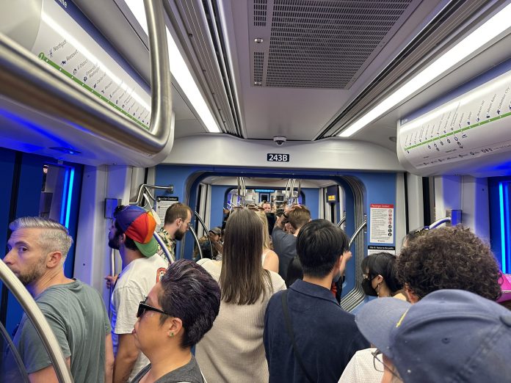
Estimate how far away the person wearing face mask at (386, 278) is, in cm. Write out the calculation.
Edge pixels: (383, 252), (383, 296)
Physical size ≈ 27.4 cm
Size in the image = 296 - 252 = 44 px
Focal length ≈ 330 px
Distance from the camera = focal length * physical size / size in the image = 330 * 27.4 / 44 = 205.5 cm
